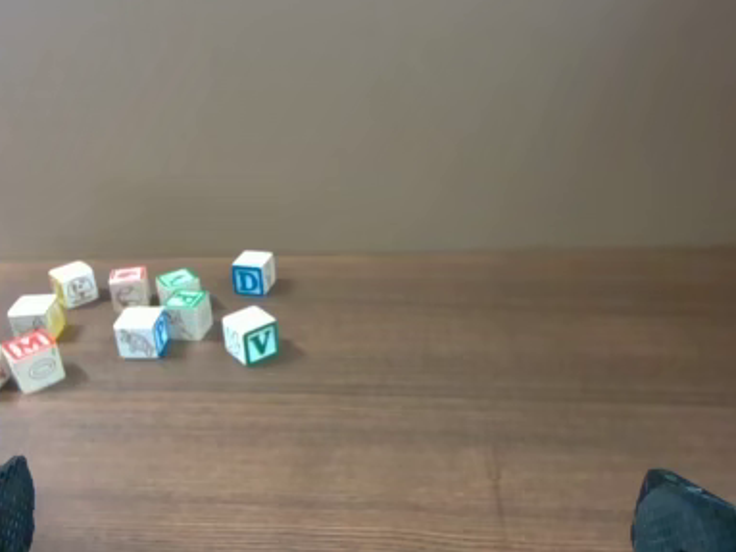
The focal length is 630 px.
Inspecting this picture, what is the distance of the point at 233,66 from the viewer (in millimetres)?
553

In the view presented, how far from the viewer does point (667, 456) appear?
36.5 cm

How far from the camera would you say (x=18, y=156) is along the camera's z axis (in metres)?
0.59

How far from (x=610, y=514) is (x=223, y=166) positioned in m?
0.44

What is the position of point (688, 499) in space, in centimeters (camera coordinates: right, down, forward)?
(4.2, 2.9, 8.4)

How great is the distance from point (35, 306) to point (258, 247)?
22.2 cm

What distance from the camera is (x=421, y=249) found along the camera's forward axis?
63.2 centimetres

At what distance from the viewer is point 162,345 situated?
1.549ft

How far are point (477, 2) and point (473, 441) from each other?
0.36m

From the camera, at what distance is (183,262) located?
620 millimetres

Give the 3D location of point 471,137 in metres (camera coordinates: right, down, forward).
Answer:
(0.095, -0.128, 0.581)

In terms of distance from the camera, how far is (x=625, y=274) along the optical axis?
1.876 feet

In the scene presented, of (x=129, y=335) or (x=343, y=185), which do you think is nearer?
(x=129, y=335)

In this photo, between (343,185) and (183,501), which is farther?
(343,185)

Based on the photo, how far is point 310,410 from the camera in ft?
1.34

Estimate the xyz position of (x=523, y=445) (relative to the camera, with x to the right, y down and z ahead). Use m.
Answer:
(0.092, 0.100, 0.375)

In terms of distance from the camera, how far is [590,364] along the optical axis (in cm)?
44.9

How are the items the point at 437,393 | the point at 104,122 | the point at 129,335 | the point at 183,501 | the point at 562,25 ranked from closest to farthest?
the point at 183,501 < the point at 437,393 < the point at 129,335 < the point at 562,25 < the point at 104,122

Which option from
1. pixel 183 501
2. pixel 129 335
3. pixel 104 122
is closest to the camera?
pixel 183 501

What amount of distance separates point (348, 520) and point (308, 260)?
32.6cm

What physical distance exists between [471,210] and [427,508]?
34.4cm

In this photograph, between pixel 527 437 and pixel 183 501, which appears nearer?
pixel 183 501

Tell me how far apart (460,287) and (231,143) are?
9.91 inches
